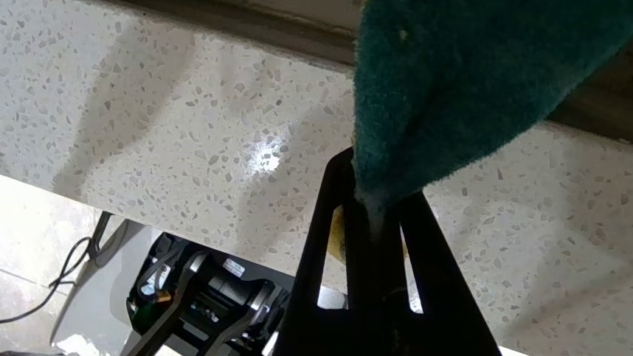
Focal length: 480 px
Query: Estimate the distance from the camera to the surface at (609, 130). Reply in plain English.
Result: 20.4 centimeters from the camera.
Query: In this photo, does the surface at (552, 256) lie less than 32 centimeters from the point the shot was taken from?
Result: yep
Query: How far back is the surface at (625, 118) relative to the surface at (465, 124), as seen by the camera? Reply in plain English.
Result: About 12.6 centimeters further away.
Query: Guess how far the surface at (284, 105) is from the lens. Reply in plain English.
Result: It's 21.1 centimeters away.
Query: How much is the distance from the surface at (132, 78) to the surface at (465, 124)? Reply in plain English.
Result: The distance is about 17.3 centimeters.
